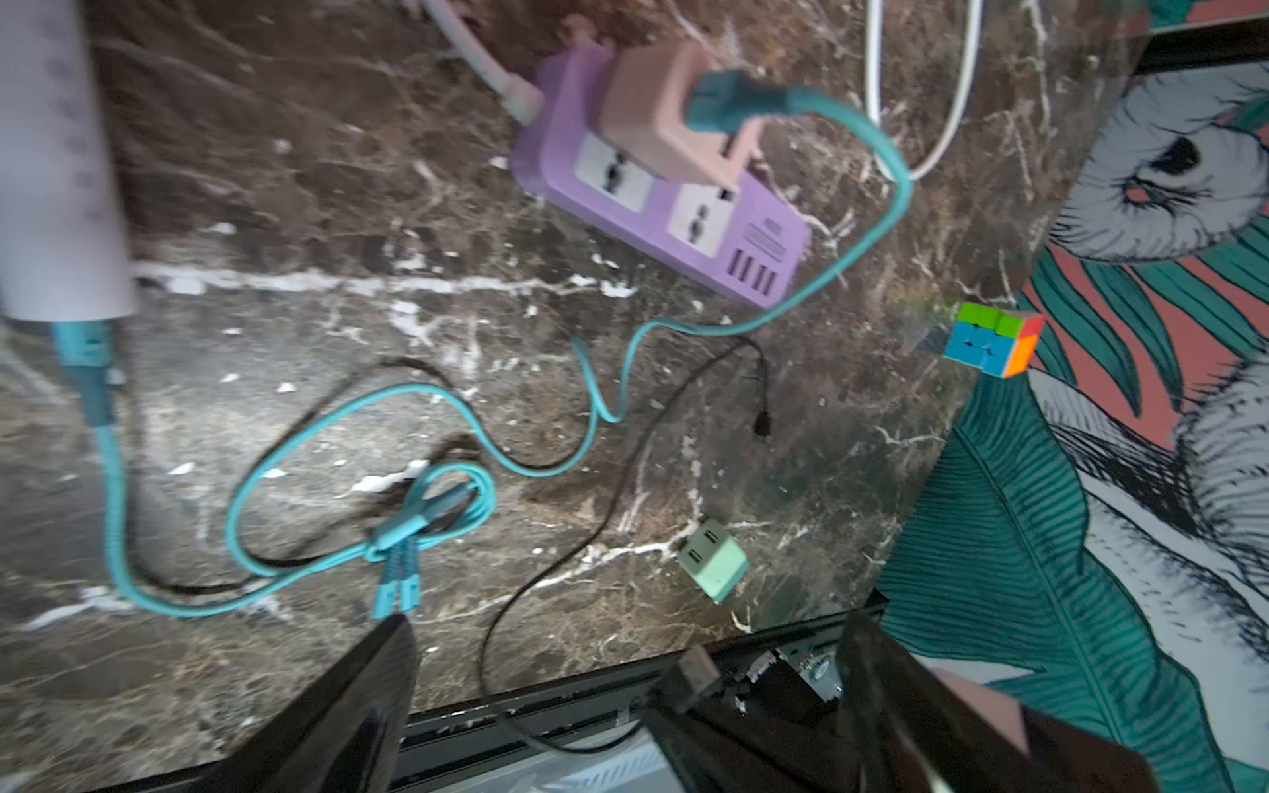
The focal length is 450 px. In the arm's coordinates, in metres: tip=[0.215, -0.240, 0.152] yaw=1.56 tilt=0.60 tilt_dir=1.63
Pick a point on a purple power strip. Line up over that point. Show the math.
Purple power strip: at (655, 209)
Going straight down, the gripper lands at: (454, 400)
Error right in the image ≈ 0.088 m
Error up in the image ≈ 0.071 m
Image right, in the arm's axes = (cos(yaw), sin(yaw)) = (cos(1.56), sin(1.56)) = (0.011, 1.000)
Image up, in the arm's axes = (-sin(yaw), cos(yaw)) = (-1.000, 0.011)
Move = error right × image right + error up × image up = 0.088 × (0.011, 1.000) + 0.071 × (-1.000, 0.011) = (-0.070, 0.089) m
Target = tip + move = (0.215, -0.240) + (-0.070, 0.089) = (0.145, -0.151) m
Distance to move = √((-0.070)² + 0.089²) = 0.113 m
Already lined up (within 0.02 m)? 0.113 ≥ 0.02, so no
